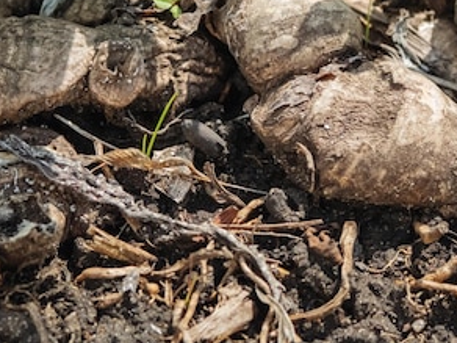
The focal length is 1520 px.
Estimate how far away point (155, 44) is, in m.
0.513
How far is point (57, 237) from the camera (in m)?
0.470
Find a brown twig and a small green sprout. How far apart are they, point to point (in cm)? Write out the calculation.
Brown twig: at (343, 278), depth ≈ 47.0 cm
Small green sprout: at (158, 129), depth ≈ 50.9 cm
Offset across the image ≈ 7.5 cm
Depth offset = 50.9 - 47.0 = 3.9 cm
Total distance = √(offset across the image² + depth offset²) = √(7.5² + 3.9²) = 8.5 cm
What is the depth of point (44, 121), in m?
0.506
